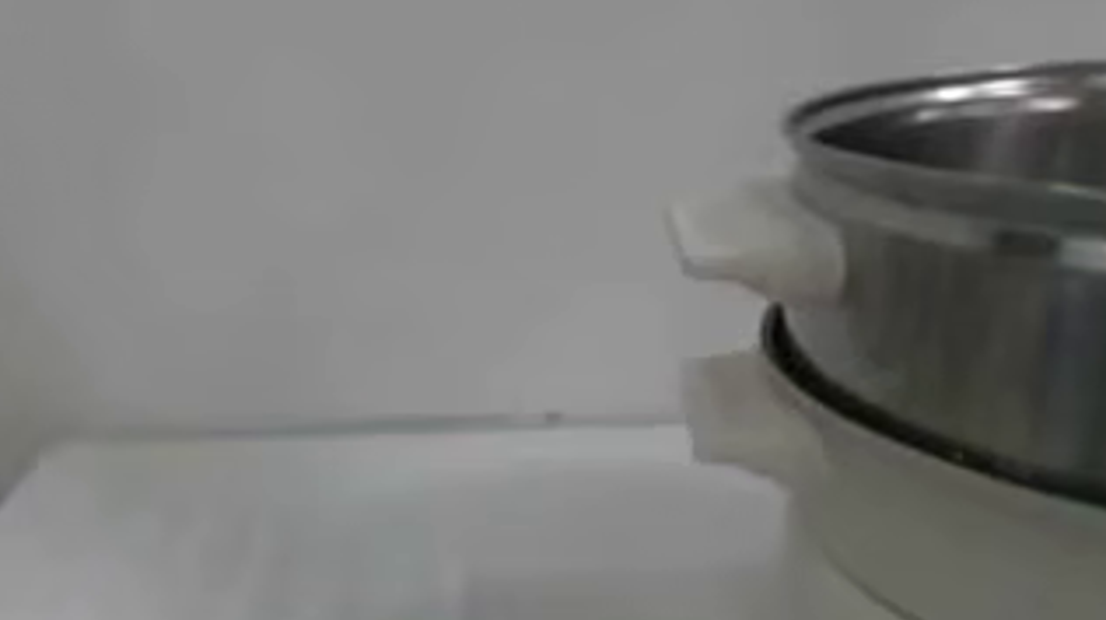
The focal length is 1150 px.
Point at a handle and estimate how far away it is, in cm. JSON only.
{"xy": [750, 243], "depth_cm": 34.2}
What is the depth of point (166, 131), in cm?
67.5
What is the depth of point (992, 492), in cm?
29.2
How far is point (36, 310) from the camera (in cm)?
72.3
